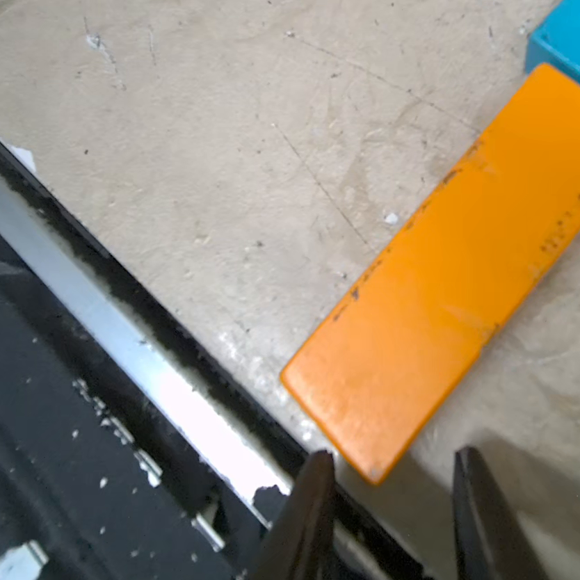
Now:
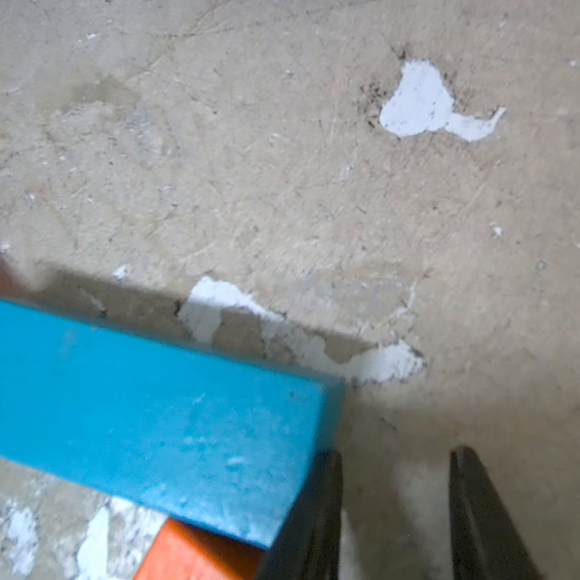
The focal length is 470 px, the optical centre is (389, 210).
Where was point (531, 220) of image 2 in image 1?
out of view
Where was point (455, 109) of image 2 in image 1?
out of view
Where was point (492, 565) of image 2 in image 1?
on the gripper
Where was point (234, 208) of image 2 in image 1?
out of view
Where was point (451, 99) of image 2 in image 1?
out of view
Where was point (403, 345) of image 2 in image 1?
out of view
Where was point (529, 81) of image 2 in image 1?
out of view
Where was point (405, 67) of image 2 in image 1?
out of view
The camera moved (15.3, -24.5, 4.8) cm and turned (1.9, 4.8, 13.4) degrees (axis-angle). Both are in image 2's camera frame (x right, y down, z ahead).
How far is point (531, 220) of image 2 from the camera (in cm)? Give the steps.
In image 1: out of view, so can't triangulate
Depth by eye: about 11.1 cm
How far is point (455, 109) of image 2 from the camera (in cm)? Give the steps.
In image 1: out of view, so can't triangulate
Depth by eye: about 12.2 cm
